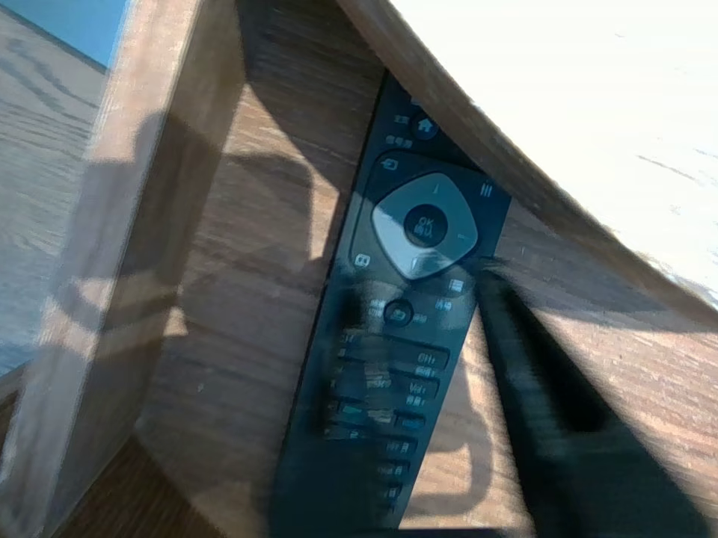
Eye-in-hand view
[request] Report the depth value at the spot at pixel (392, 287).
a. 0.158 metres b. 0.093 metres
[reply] a
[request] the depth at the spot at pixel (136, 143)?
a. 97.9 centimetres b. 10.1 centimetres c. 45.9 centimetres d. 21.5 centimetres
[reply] b
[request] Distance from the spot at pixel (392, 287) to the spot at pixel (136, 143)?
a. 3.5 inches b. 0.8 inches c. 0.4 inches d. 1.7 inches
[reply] a
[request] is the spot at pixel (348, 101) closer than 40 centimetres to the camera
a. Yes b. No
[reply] a
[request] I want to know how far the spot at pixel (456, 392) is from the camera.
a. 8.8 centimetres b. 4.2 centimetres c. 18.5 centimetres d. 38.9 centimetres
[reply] c
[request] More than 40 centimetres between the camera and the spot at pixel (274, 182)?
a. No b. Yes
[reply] a
